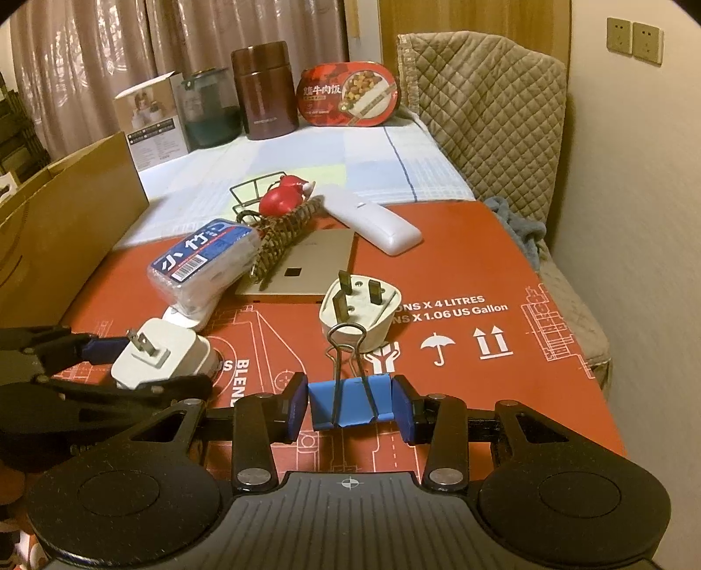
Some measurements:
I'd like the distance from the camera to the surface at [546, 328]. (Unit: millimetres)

It's 202 mm away.

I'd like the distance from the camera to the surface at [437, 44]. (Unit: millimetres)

It's 494 mm away.

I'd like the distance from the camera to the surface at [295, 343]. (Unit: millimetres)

It's 217 mm away.

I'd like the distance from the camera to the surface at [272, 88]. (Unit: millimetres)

It's 499 mm away.

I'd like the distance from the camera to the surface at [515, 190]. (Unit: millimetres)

It's 701 mm away.

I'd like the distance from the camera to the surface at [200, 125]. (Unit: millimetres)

It's 540 mm away.

